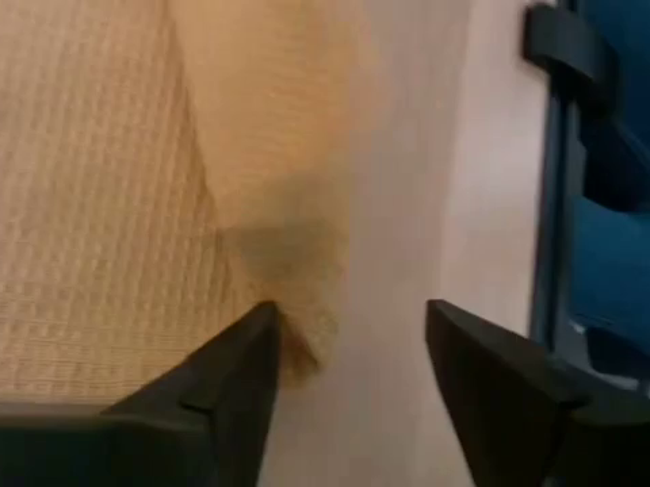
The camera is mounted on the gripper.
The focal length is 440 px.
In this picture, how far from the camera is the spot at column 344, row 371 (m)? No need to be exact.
0.13
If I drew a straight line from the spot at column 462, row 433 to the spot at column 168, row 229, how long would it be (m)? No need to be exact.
0.08
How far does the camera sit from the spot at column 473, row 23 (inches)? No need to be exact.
7
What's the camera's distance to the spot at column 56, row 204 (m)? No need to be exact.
0.10
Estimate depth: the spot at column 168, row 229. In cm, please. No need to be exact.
11
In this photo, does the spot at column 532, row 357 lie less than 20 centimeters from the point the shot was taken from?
yes
